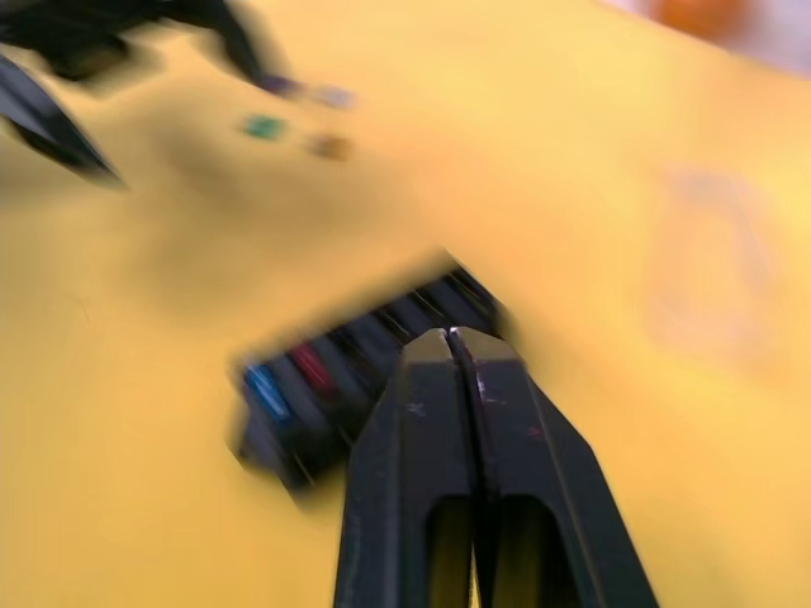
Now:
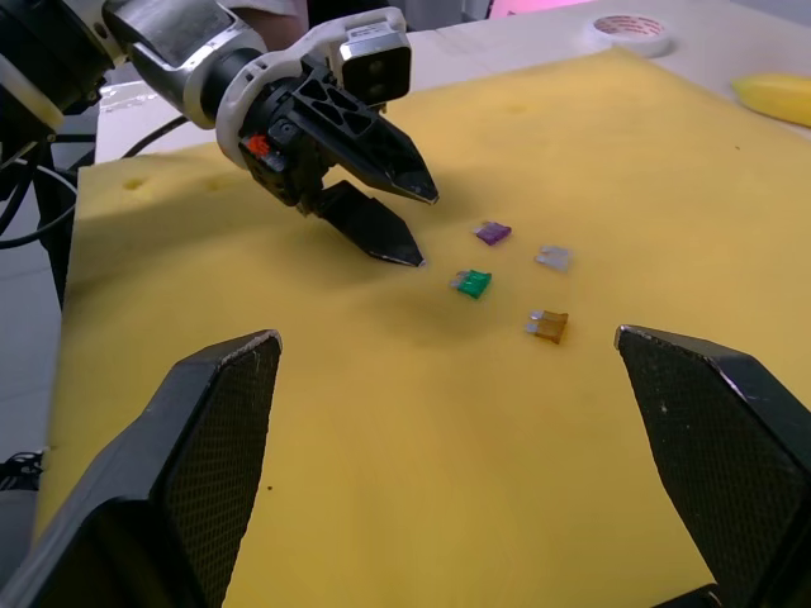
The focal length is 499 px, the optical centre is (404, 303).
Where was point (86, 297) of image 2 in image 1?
out of view
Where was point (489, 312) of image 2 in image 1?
[277, 144]
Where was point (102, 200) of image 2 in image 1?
out of view
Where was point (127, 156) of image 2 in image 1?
out of view
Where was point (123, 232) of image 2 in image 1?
out of view
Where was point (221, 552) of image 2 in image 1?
on the gripper
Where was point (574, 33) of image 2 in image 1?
out of view
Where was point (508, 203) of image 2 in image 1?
[297, 63]
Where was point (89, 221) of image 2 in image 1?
out of view
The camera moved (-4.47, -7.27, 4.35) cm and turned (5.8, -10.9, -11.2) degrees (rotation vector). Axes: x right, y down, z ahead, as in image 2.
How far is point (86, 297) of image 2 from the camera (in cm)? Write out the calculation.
Match in image 1: out of view, so can't triangulate
Depth ≈ 27.3 cm
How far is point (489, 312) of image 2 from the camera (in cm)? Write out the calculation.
Match in image 1: (277, 144)
Lens distortion: small
Corrected for the turn = (277, 144) rotated by (-5.8, 10.9, 11.2) degrees = (403, 190)
Disparity in y = 190 - 312 = -122 px
Pixels from centre = 190 - 303 = -113 px
Depth = (focal length · move down - pixels from centre · move ahead) / disparity = (499 · (-7.27) - (-113) · 4.35) / (-122) = (-3627.73 - (-491.55)) / (-122) = -3136.18 / (-122) = 25.7 cm
